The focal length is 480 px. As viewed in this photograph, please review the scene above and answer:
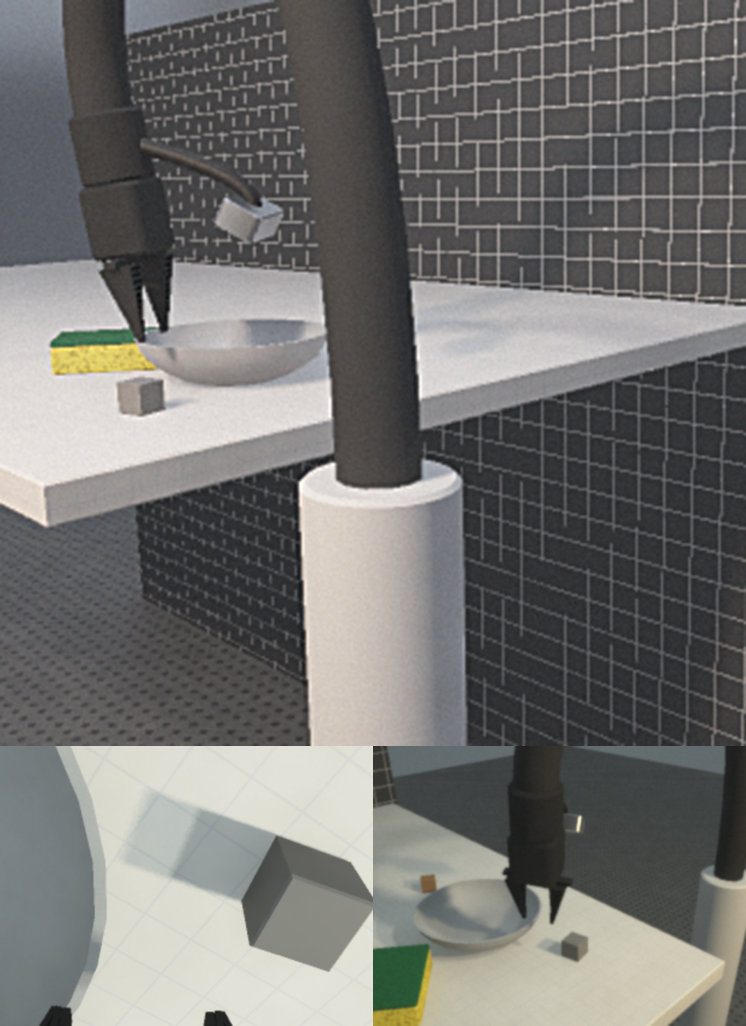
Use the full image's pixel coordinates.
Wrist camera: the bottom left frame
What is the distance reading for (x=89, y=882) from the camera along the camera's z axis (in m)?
0.122

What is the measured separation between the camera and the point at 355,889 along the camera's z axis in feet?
0.459

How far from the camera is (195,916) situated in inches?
6.69

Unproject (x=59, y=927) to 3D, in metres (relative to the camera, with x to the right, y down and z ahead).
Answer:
(-0.038, 0.013, 0.143)

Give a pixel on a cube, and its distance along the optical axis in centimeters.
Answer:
(305, 905), 13.6 centimeters

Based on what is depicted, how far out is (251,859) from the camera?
0.520ft

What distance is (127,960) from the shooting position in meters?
0.180

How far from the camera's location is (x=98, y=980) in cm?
18.5

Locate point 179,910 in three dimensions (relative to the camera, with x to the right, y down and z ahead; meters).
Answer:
(-0.003, 0.008, 0.169)

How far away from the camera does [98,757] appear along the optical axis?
0.141 metres

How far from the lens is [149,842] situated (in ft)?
0.510
